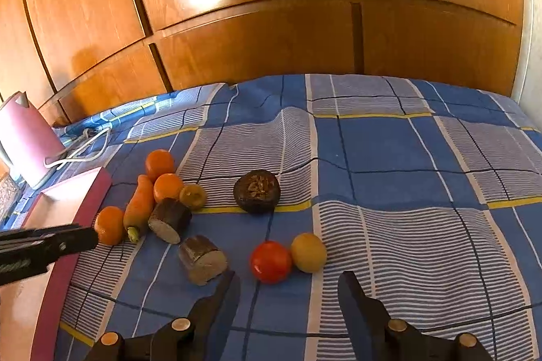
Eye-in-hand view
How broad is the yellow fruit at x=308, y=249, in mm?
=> 23 millimeters
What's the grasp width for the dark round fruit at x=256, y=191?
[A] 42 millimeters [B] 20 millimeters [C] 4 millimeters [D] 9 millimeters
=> [A] 42 millimeters
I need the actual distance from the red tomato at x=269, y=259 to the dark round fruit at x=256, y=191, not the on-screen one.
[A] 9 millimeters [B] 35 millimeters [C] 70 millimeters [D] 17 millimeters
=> [C] 70 millimeters
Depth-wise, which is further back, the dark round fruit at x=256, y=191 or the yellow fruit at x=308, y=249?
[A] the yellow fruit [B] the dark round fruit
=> [B] the dark round fruit
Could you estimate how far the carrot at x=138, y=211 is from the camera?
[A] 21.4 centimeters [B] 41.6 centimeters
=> [A] 21.4 centimeters
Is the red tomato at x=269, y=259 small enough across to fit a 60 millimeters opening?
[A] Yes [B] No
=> [A] Yes
